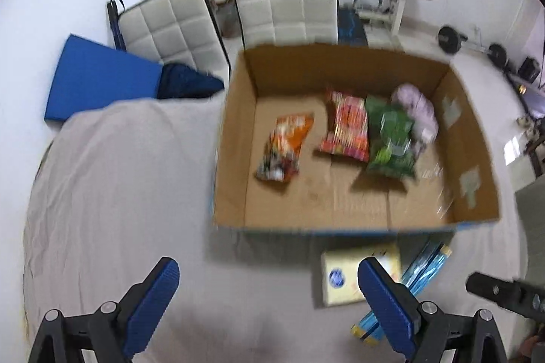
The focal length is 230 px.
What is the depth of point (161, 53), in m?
0.74
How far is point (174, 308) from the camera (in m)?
0.28
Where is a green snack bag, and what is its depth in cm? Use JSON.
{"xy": [392, 138], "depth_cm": 27.1}
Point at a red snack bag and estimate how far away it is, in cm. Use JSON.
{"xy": [345, 125], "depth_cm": 30.3}
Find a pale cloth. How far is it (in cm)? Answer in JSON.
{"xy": [123, 182], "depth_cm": 36.1}
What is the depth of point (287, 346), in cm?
24.9
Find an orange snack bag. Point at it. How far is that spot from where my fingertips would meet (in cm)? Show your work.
Where the fingertips would meet: at (266, 253), depth ≈ 13.1 cm
Orange snack bag: at (284, 148), depth ≈ 28.6 cm
Forward = object depth - fingertip depth = 28.6 - 13.1 = 15.5 cm
Right of the fingertips ≈ 2.3 cm
Down from the fingertips ≈ -9.1 cm
Straight-line distance = √(forward² + right² + down²) = √(15.5² + 2.3² + (-9.1)²) = 18.1 cm
